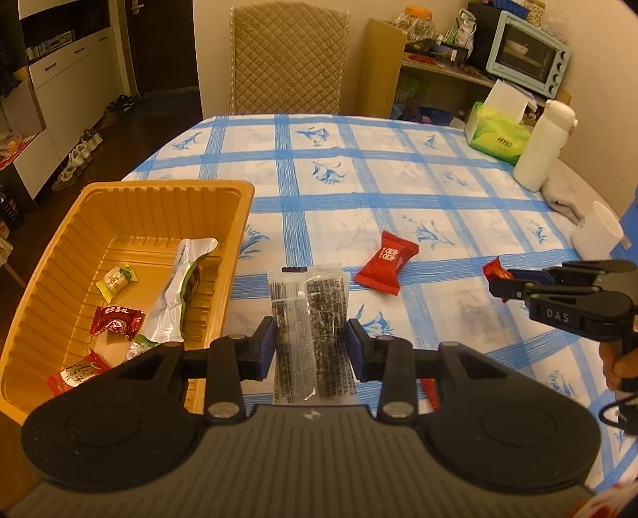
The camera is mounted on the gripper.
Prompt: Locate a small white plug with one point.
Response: I can't see the small white plug here.

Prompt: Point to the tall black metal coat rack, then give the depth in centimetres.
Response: No tall black metal coat rack in view, so I can't say.

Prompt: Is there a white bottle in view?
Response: yes

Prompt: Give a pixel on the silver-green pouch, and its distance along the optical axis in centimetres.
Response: [180, 291], 24.8cm

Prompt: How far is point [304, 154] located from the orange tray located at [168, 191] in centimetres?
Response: approx. 23.3cm

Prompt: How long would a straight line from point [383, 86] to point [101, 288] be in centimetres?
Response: approx. 107.1cm

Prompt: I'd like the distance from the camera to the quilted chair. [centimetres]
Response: approx. 92.0cm

